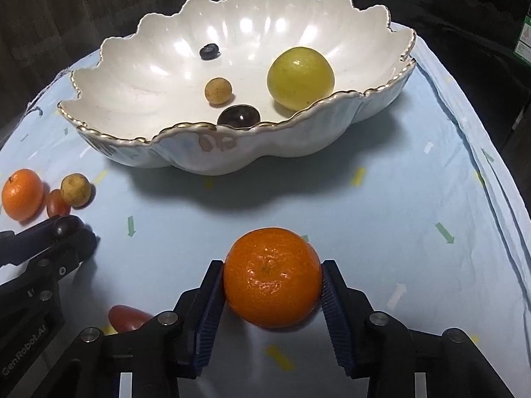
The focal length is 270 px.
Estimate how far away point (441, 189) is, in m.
0.154
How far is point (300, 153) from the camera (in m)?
0.141
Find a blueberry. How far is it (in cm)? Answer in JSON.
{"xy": [238, 116], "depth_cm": 16.9}
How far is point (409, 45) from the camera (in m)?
0.151
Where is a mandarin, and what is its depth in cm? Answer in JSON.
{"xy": [272, 275], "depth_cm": 10.1}
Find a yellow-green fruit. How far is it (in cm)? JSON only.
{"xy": [301, 77], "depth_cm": 16.6}
